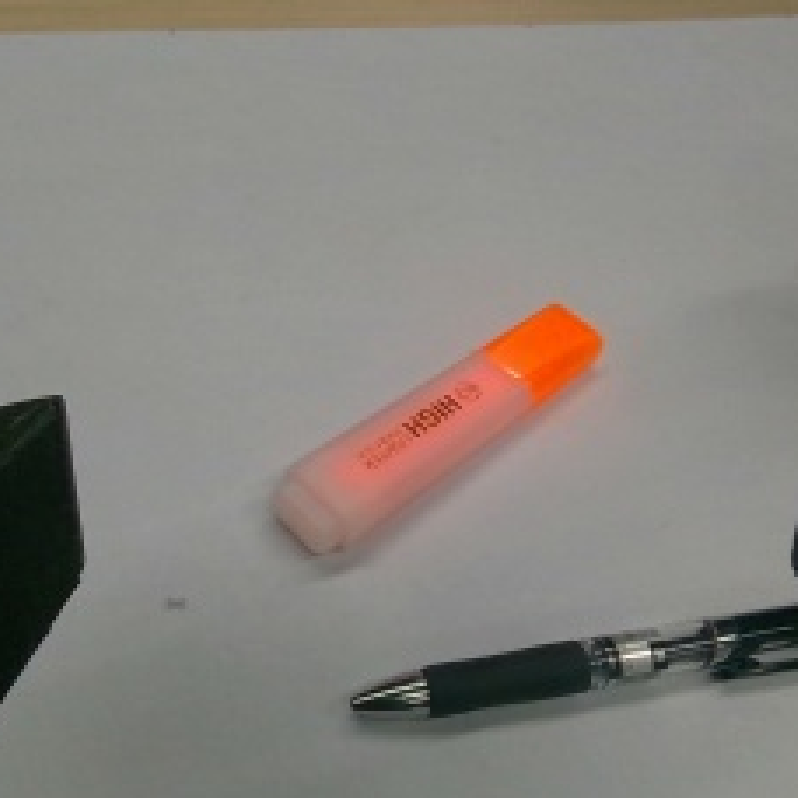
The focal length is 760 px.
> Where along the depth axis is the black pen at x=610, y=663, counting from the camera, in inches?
Approximately 6.9 inches.
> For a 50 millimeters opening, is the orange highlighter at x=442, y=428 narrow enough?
yes
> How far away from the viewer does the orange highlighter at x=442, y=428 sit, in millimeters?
It's 204 millimeters away.
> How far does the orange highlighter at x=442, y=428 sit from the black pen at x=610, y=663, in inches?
About 2.8 inches.
